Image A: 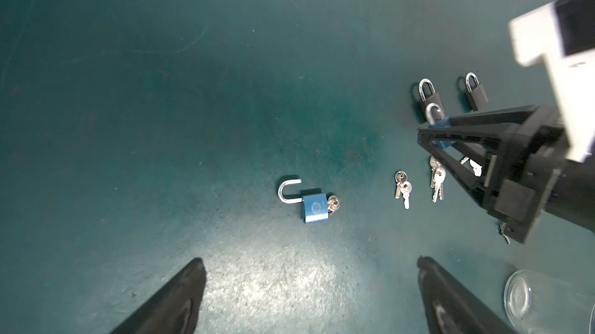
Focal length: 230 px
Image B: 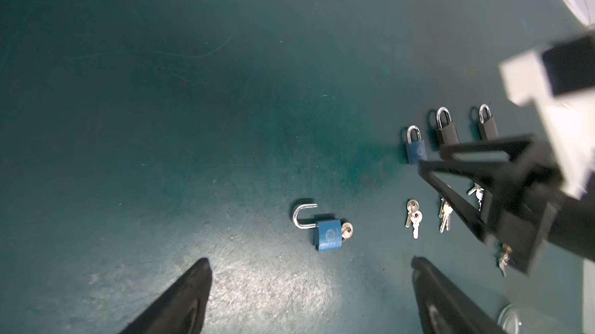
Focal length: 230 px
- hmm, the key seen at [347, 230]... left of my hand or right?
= right
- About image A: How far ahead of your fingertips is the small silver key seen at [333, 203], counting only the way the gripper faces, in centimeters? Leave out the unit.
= 12.3
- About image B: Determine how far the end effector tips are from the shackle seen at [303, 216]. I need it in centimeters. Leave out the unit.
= 11.8
